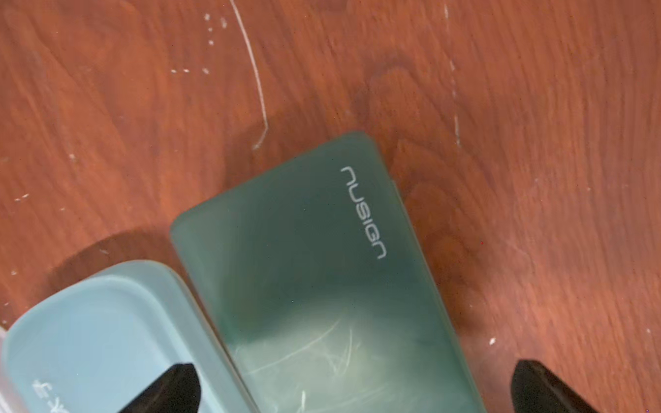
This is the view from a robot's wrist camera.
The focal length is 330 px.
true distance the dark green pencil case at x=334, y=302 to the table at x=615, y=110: 107mm
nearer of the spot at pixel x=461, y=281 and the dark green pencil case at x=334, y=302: The dark green pencil case at x=334, y=302
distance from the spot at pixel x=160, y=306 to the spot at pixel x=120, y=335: 18mm
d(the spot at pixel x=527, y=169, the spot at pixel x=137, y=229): 147mm
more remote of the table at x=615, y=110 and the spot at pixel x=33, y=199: The spot at pixel x=33, y=199
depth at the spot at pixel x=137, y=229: 138mm
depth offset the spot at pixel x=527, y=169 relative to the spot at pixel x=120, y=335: -24mm
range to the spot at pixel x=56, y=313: 133mm
